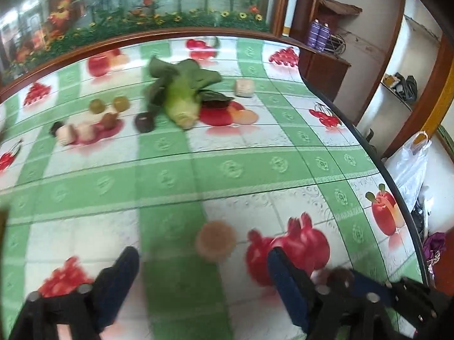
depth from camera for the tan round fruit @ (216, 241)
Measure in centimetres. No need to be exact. 13 centimetres or so.
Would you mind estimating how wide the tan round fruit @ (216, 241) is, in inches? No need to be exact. It measures about 1 inch.
